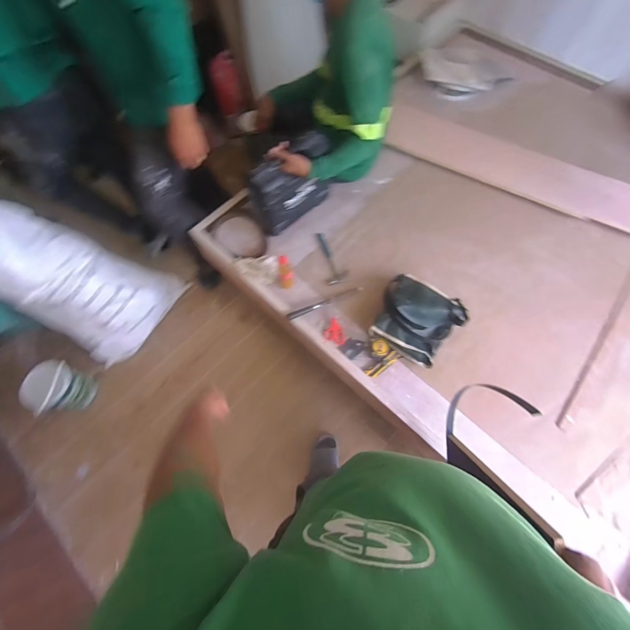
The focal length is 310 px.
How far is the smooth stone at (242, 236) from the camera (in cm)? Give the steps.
Edges: (212, 235), (265, 235)
Physical span ≈ 22.4 cm
Apparent span = 265 − 212 = 53 px
Distance from the camera = focal length × physical span / apparent span = 310 × 22.4 / 53 = 131.0 cm
